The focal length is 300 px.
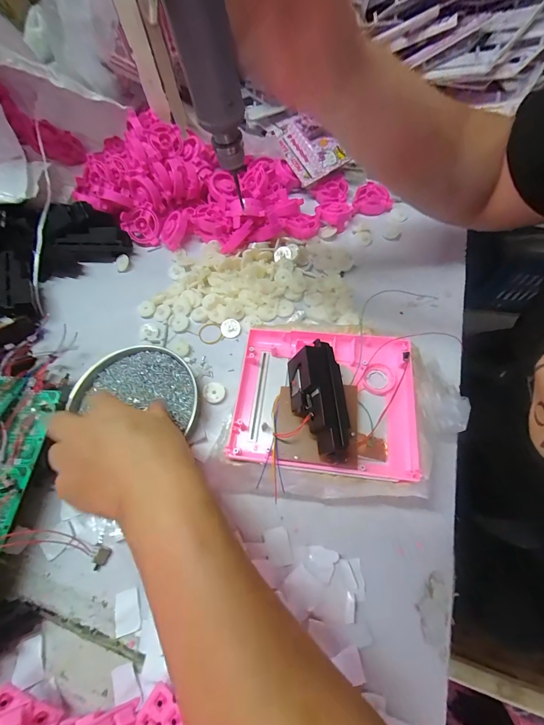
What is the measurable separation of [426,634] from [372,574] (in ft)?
0.171

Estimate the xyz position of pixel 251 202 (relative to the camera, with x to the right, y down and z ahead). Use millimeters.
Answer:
(-27, -211, 399)

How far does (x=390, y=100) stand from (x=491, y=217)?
0.576ft

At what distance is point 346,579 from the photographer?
0.252 m

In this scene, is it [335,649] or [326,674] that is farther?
[335,649]

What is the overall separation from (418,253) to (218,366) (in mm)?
298

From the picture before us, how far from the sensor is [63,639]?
24.3 centimetres

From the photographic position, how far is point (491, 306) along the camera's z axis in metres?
0.868

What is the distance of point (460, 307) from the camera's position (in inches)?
14.25

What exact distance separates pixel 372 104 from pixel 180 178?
293mm

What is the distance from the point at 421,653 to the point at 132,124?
723mm

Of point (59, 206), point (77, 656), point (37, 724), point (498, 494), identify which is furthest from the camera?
point (59, 206)

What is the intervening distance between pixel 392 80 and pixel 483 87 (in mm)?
362

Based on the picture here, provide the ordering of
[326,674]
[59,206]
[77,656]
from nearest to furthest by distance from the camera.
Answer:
1. [326,674]
2. [77,656]
3. [59,206]

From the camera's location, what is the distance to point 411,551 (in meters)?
0.260

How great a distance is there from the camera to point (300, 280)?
386mm

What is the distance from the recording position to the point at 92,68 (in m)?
0.460

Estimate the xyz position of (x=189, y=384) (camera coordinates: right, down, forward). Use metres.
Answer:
(-0.089, 0.024, 0.326)

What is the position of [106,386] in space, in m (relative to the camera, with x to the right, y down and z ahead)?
(-0.182, 0.026, 0.333)

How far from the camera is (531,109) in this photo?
0.822 feet

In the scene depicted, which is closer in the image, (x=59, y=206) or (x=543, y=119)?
(x=543, y=119)

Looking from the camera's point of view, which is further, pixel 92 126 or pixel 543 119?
pixel 92 126

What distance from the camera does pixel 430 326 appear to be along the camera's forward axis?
0.355 metres
